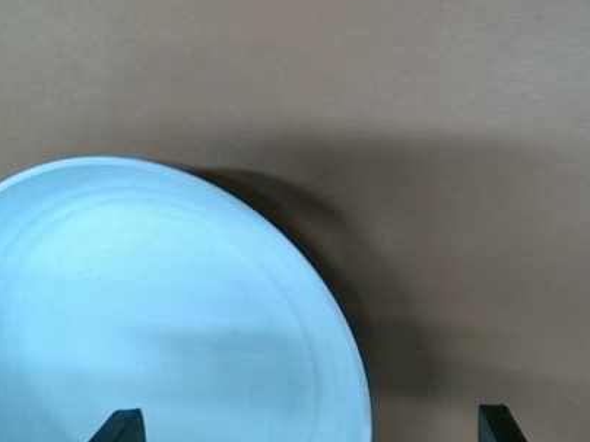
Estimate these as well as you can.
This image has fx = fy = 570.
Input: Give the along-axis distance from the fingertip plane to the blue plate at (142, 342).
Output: About 0.088 m
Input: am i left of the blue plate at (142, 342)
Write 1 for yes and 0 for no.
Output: 0
